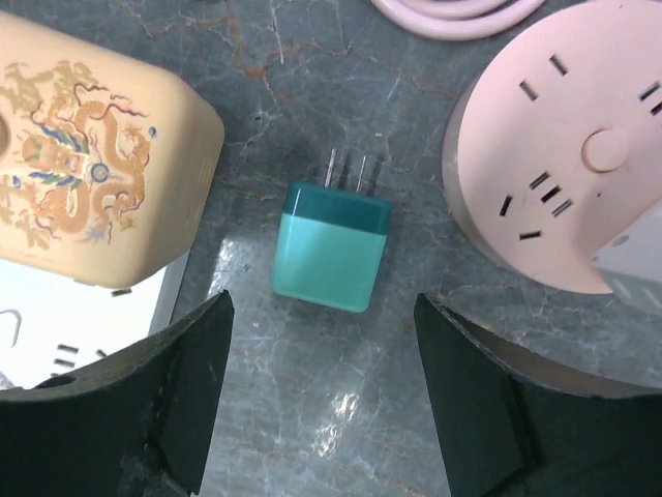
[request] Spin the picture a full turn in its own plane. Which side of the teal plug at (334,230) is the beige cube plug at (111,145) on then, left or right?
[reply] left
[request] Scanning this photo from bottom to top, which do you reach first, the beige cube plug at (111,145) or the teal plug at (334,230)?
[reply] the teal plug
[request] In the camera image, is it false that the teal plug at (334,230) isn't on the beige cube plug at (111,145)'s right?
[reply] yes
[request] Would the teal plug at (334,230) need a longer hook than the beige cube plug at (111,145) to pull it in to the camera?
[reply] yes
